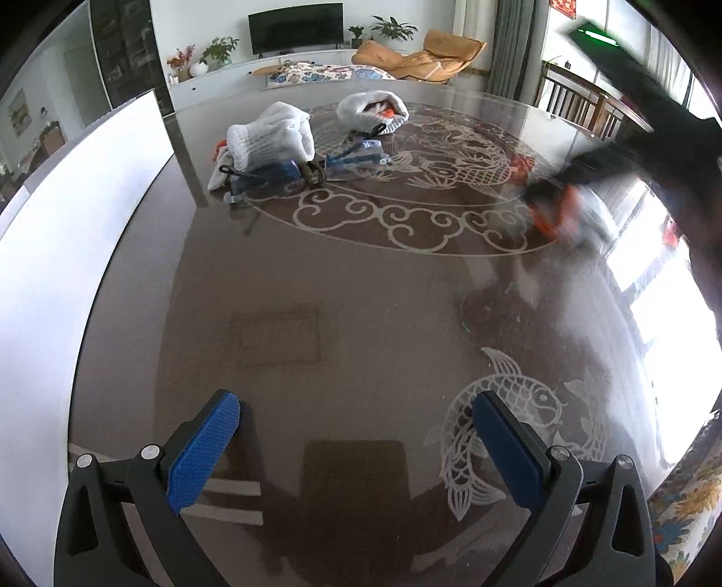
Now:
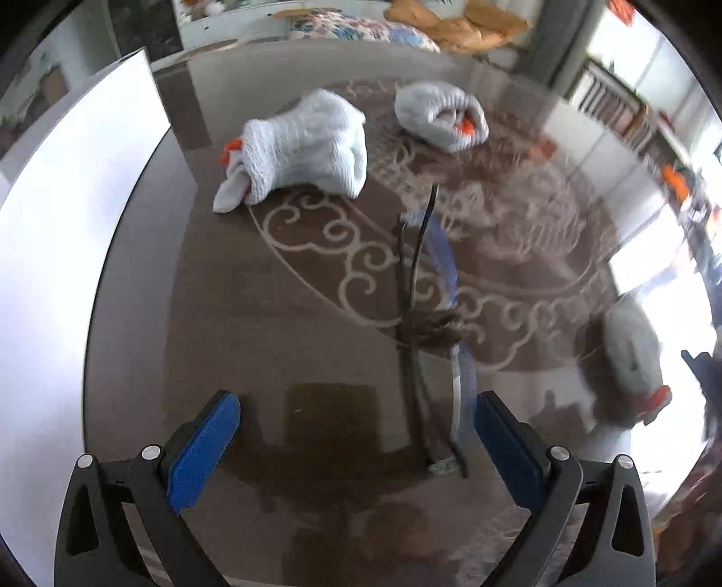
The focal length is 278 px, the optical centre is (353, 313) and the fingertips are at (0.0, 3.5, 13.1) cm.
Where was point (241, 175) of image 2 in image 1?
[226, 158]
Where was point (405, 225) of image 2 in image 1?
[344, 177]
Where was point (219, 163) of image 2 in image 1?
[212, 161]
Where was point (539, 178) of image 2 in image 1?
[468, 144]
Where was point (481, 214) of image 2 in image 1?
[409, 166]
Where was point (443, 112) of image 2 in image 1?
[368, 106]
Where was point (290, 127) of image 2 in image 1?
[257, 124]
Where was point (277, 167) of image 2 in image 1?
[251, 149]
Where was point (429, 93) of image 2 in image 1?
[359, 96]
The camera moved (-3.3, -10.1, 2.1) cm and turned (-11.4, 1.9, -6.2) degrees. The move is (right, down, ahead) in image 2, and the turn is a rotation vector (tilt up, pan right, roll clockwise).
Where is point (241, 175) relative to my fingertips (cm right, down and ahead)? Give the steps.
In image 1: (226, 158)
Lens distortion: too large to triangulate
Estimated depth ≈ 15.2 cm
Right of the camera ≈ -7.1 cm
Down from the camera ≈ -8.8 cm
From the fingertips = (right, down, depth) − fingertips = (-7.1, -8.8, 15.2) − (0.0, 3.5, 13.1) = (-7.1, -12.3, 2.1) cm
Between the fingers? no
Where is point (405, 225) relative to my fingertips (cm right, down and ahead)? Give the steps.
In image 1: (344, 177)
Lens distortion: too large to triangulate
Estimated depth ≈ 17.1 cm
Right of the camera ≈ 3.4 cm
Down from the camera ≈ -5.7 cm
From the fingertips = (right, down, depth) − fingertips = (3.4, -5.7, 17.1) − (0.0, 3.5, 13.1) = (3.4, -9.2, 4.0) cm
Between the fingers? no
